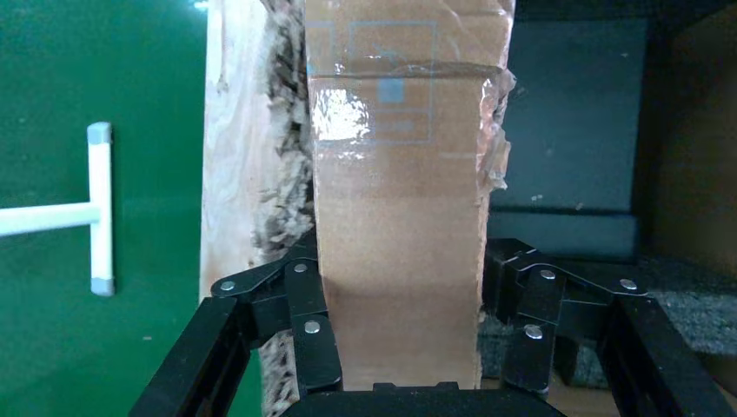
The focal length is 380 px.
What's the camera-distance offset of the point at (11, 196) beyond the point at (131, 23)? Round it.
Roughly 8 cm
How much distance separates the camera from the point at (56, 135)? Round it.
Roughly 44 cm
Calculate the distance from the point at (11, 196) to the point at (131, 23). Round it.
Roughly 28 cm
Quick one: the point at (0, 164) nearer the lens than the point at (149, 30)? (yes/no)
No
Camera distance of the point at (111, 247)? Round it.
Roughly 46 cm
